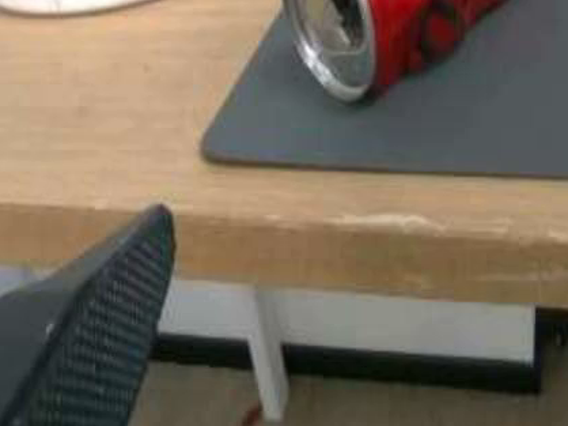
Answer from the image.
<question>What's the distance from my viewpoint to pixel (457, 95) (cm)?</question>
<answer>approximately 26.9 cm</answer>
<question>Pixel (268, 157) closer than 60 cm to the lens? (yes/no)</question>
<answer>yes</answer>
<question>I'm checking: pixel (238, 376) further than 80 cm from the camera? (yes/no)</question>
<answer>yes</answer>
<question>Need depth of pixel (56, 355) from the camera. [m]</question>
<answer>approximately 0.089 m</answer>
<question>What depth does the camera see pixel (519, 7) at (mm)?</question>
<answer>approximately 313 mm</answer>
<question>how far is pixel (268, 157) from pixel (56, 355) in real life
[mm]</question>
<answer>approximately 182 mm</answer>
